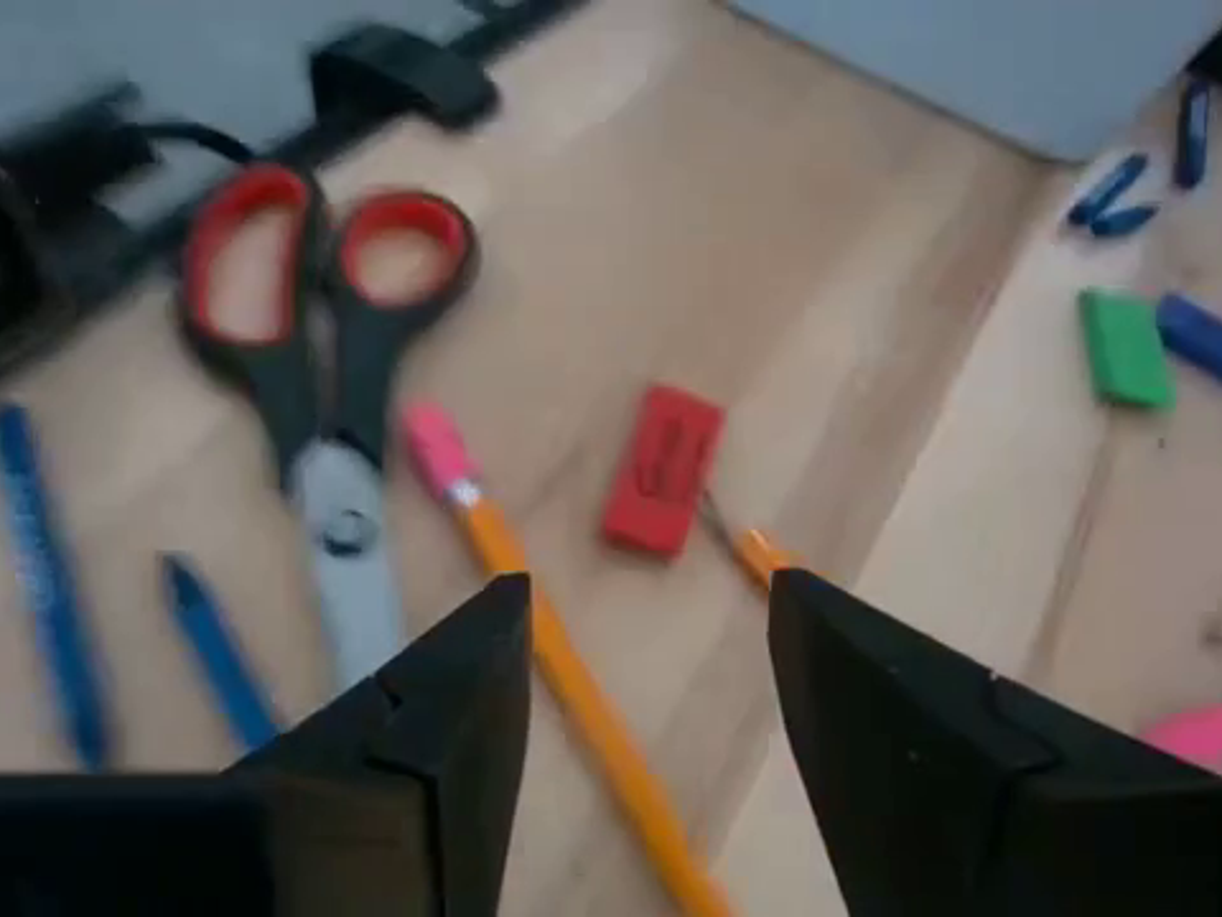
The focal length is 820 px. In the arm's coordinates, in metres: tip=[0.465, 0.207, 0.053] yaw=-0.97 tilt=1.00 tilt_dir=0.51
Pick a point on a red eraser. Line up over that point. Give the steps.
Red eraser: at (660, 469)
Spot straight below the gripper: (580, 744)
Error right in the image ~ 0.018 m
Error up in the image ~ 0.064 m
Image right, in the arm's axes = (cos(yaw), sin(yaw)) = (cos(-0.97), sin(-0.97)) = (0.565, -0.825)
Image up, in the arm's axes = (-sin(yaw), cos(yaw)) = (0.825, 0.565)
Move = error right * image right + error up * image up = 0.018 * (0.565, -0.825) + 0.064 * (0.825, 0.565) = (0.063, 0.021) m
New position = tip + move = (0.465, 0.207) + (0.063, 0.021) = (0.528, 0.228) m
Distance to move = sqrt(0.063**2 + 0.021**2) = 0.066 m
Lined up before moving (within 0.02 m)? 0.066 >= 0.02, so no
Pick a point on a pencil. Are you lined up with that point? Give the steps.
Pencil: at (561, 666)
Spot straight below the gripper: (580, 744)
Error right in the image ~ -0.004 m
Error up in the image ~ 0.015 m
Image right, in the arm's axes = (cos(yaw), sin(yaw)) = (cos(-0.97), sin(-0.97)) = (0.565, -0.825)
Image up, in the arm's axes = (-sin(yaw), cos(yaw)) = (0.825, 0.565)
Move = error right * image right + error up * image up = -0.004 * (0.565, -0.825) + 0.015 * (0.825, 0.565) = (0.010, 0.012) m
New position = tip + move = (0.465, 0.207) + (0.010, 0.012) = (0.475, 0.219) m
Distance to move = sqrt(0.010**2 + 0.012**2) = 0.016 m
Lined up (within 0.02 m)? 0.016 < 0.02, so yes
